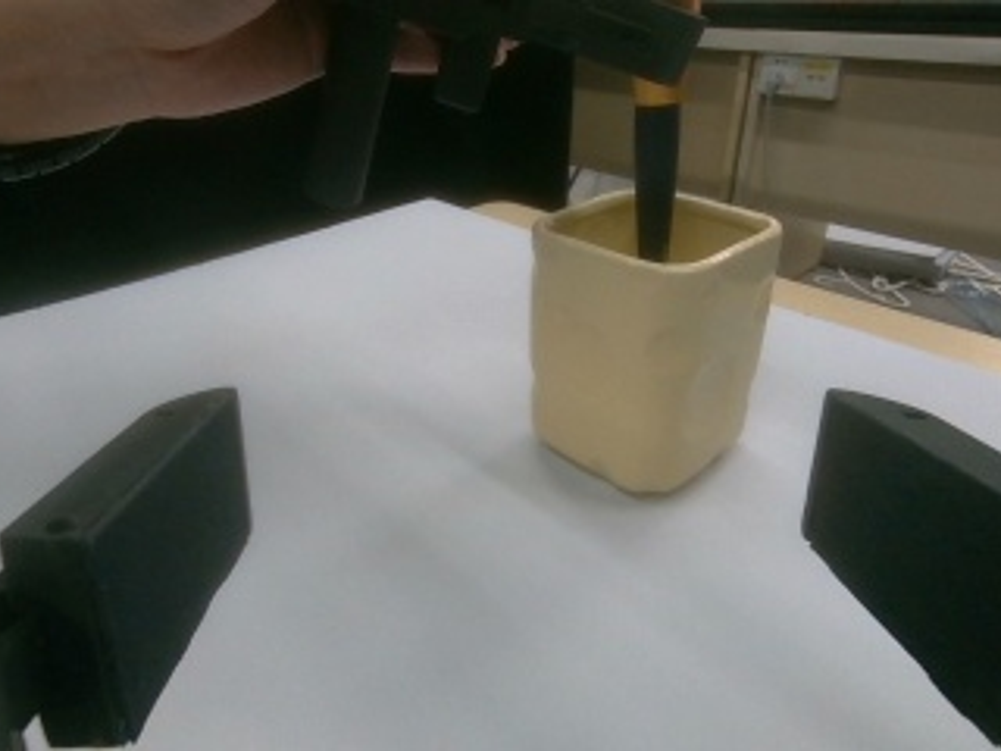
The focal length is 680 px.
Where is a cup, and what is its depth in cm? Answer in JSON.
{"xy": [645, 358], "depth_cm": 25.8}
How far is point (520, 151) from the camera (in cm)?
134.0
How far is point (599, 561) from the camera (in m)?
0.266
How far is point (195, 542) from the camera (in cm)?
7.8
